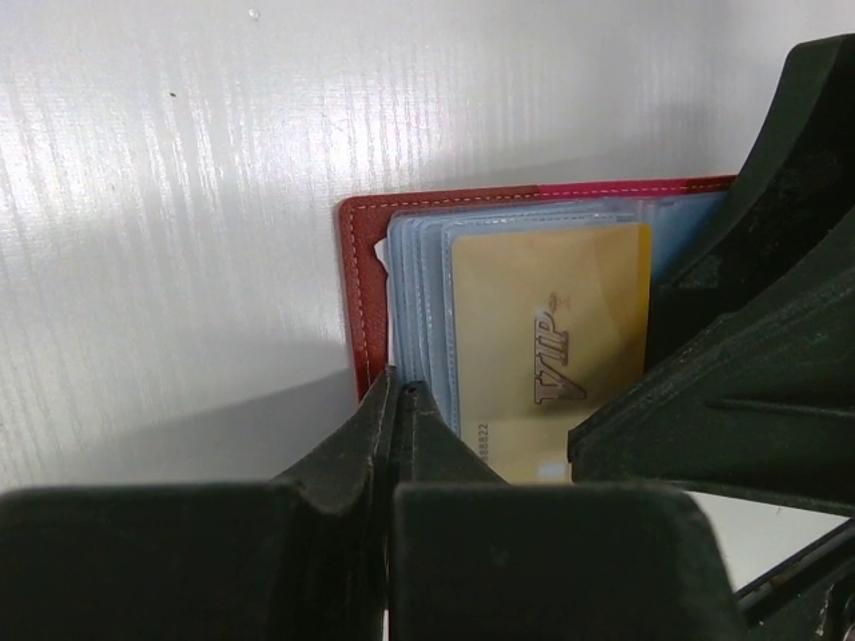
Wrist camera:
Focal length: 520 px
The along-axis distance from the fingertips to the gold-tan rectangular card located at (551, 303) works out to 1.4 cm.
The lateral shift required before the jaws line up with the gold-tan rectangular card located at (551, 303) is 3.9 cm to the right.
